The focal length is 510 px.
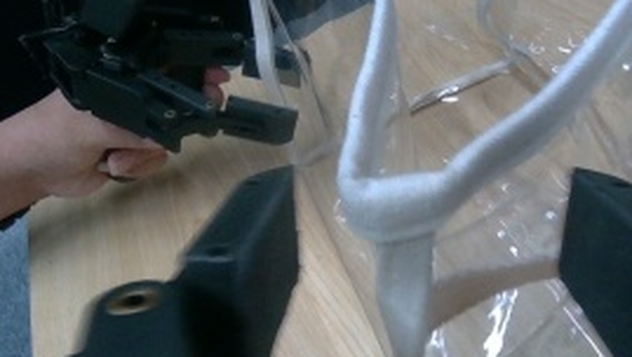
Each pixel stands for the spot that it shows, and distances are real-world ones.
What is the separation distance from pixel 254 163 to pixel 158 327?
13.29 inches

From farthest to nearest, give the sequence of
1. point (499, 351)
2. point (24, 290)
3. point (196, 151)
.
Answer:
1. point (24, 290)
2. point (196, 151)
3. point (499, 351)

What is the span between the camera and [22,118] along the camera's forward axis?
360 millimetres

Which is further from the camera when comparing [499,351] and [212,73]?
[212,73]

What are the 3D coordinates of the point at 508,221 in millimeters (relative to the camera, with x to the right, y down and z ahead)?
(119, 27, 303)

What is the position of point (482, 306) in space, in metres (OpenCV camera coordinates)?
(0.093, 0.072, 0.275)

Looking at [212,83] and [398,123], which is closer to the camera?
[212,83]

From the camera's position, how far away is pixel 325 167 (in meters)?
0.380

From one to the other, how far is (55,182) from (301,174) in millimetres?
168

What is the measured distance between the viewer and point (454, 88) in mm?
391

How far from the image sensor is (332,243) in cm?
33.4

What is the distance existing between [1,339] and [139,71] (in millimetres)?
1167

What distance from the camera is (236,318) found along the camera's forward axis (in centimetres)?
7.8

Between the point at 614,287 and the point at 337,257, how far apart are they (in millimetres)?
250

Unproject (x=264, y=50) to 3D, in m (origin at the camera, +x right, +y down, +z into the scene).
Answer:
(-0.031, -0.081, 0.329)

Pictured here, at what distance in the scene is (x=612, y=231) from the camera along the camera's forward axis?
0.081 metres

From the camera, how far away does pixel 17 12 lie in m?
0.471

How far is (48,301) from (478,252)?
0.289m

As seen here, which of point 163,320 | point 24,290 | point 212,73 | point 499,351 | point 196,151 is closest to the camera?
point 163,320

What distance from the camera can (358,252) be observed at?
32.2 cm

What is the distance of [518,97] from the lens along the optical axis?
1.200 feet

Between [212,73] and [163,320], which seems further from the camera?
[212,73]

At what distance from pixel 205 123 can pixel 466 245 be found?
167 millimetres
